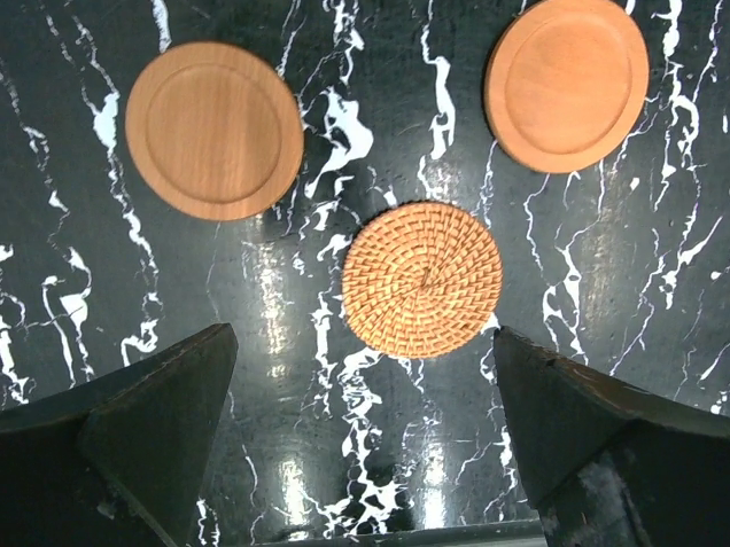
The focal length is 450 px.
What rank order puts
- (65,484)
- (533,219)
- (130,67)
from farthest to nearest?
(533,219), (130,67), (65,484)

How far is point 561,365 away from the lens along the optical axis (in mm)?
103

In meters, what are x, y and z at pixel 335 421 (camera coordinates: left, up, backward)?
(0.020, -0.100, -0.300)

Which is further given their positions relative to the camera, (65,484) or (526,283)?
(526,283)

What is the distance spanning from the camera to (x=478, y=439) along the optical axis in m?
0.315

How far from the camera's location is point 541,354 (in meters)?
0.110

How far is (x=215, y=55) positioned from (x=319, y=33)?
2.10 inches

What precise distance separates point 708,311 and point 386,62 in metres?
0.267

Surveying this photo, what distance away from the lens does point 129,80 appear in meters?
0.227

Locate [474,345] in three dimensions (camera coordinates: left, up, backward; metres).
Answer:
(-0.071, -0.047, -0.291)

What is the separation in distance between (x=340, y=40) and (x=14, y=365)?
27.0 cm

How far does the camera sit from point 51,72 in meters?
0.224

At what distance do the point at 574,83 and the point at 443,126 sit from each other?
0.240 ft

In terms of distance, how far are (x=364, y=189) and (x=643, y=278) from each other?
0.189 metres

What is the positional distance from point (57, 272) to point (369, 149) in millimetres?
191

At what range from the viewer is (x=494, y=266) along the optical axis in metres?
0.268

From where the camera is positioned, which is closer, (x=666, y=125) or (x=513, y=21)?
(x=513, y=21)

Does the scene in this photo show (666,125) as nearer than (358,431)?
Yes

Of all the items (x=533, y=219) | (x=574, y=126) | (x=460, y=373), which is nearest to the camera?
(x=574, y=126)

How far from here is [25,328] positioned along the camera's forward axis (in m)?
0.263

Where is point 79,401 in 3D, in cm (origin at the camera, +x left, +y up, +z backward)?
(5.2, -2.4, -8.1)

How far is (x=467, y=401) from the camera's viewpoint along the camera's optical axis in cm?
30.4

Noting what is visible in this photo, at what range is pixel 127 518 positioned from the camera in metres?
0.085
